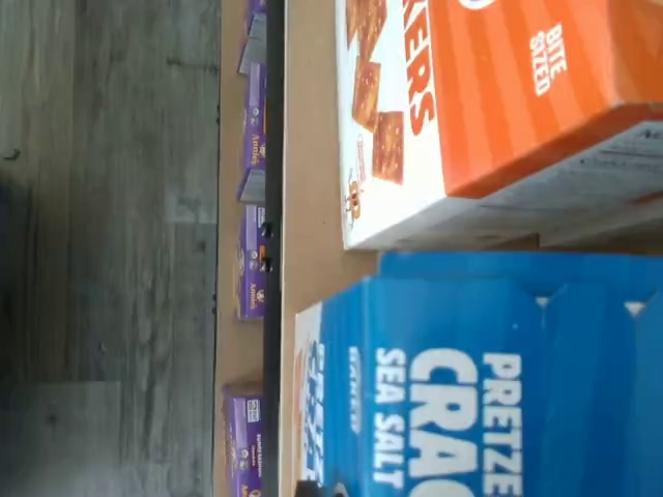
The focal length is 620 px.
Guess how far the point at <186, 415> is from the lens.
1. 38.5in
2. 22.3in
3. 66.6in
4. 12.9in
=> 1
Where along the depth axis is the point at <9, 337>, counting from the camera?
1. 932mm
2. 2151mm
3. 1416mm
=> 1
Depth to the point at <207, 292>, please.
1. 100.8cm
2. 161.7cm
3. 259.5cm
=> 1
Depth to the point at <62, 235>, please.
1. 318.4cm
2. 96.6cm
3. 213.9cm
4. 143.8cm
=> 2
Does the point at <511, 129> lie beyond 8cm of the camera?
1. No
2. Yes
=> 2
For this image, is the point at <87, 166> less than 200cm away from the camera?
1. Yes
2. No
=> 1
